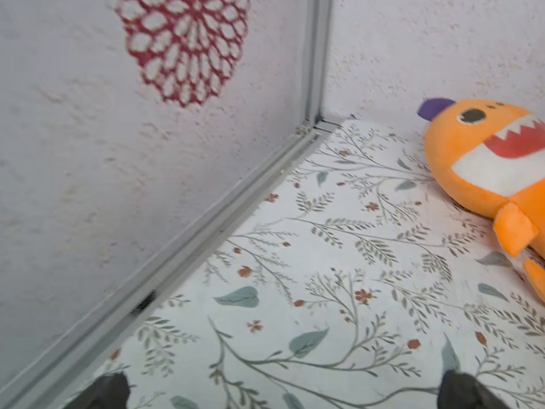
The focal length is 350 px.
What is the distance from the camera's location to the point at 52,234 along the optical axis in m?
0.27

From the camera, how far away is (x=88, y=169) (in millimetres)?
281

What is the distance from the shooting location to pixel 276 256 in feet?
0.97

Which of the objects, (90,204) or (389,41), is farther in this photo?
(389,41)

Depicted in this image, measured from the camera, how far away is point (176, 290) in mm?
270

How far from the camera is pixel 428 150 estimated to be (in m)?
0.35

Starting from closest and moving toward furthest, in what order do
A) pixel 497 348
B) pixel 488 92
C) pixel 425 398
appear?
pixel 425 398 → pixel 497 348 → pixel 488 92

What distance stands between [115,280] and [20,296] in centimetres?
7.5

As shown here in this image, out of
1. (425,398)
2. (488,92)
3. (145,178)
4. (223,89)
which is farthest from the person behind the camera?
(488,92)

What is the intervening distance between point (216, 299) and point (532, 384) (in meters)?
0.22

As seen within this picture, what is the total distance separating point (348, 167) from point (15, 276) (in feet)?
1.06

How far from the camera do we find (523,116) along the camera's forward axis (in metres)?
0.29

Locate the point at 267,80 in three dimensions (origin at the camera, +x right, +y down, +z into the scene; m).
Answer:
(-0.007, -0.153, 0.454)

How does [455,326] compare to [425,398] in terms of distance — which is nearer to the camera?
[425,398]

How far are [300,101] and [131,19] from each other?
1.026 feet

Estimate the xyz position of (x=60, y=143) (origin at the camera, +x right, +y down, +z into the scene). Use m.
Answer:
(-0.150, -0.041, 0.257)

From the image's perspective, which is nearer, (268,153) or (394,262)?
(394,262)

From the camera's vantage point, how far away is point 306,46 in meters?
0.50

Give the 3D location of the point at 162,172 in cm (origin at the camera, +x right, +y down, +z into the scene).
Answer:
(-10.7, -2.9, 34.6)

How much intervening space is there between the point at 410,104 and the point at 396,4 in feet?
0.42

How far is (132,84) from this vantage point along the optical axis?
290mm

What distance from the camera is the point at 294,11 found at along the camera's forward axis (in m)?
0.46

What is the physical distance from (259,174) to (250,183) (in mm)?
19
